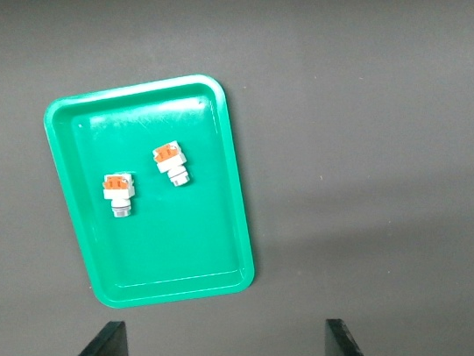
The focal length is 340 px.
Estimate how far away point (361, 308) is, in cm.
58.0
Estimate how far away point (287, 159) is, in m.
0.52
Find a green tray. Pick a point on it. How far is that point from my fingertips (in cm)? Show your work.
Where the fingertips would meet: at (227, 342), depth ~ 16.4 cm
Green tray: at (180, 247), depth ~ 55.6 cm
Ahead = object depth - fingertip depth = 55.6 - 16.4 = 39.2 cm
Right of the fingertips ~ -10.1 cm
Down from the fingertips ~ -0.8 cm
Distance = sqrt(ahead**2 + right**2 + down**2) = sqrt(39.2**2 + (-10.1)**2 + (-0.8)**2) = 40.5 cm
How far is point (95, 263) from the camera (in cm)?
53.8
